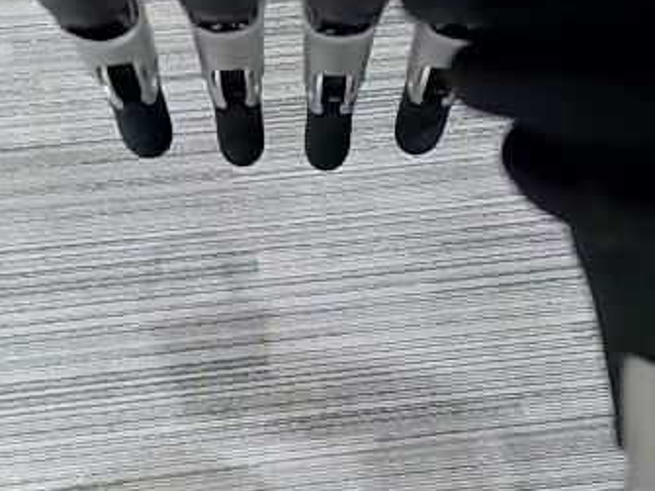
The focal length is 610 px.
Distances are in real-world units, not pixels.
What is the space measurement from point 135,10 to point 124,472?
18.38 inches

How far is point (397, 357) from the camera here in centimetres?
60.1

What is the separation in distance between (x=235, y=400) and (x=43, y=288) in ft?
0.743

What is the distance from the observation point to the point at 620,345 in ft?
0.440

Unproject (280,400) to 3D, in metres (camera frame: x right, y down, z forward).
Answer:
(-0.046, 0.149, 0.579)

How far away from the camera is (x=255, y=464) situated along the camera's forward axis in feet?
1.816

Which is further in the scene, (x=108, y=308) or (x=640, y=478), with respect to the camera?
(x=108, y=308)

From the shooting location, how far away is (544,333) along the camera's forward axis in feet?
2.030

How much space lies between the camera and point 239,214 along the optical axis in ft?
2.157

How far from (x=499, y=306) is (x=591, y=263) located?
20.53 inches

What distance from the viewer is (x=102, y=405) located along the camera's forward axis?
569 millimetres

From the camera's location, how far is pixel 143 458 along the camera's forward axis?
1.810 feet

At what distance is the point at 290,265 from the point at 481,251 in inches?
8.05

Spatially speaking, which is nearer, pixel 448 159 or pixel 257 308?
pixel 257 308

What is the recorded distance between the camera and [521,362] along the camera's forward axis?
605 millimetres

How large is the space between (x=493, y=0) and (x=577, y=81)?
1.9 centimetres

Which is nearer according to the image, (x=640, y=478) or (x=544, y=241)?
(x=640, y=478)

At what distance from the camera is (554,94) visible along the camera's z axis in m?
0.105

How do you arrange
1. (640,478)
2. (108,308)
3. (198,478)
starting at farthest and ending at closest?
(108,308) → (198,478) → (640,478)

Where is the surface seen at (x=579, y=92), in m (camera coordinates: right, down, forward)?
(0.041, -0.025, 0.103)

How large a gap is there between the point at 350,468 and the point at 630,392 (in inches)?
17.85

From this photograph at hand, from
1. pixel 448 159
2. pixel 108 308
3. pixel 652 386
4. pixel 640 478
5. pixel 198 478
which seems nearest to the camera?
pixel 652 386

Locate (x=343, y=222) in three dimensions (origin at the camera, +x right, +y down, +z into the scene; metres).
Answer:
(0.016, -0.025, 0.658)
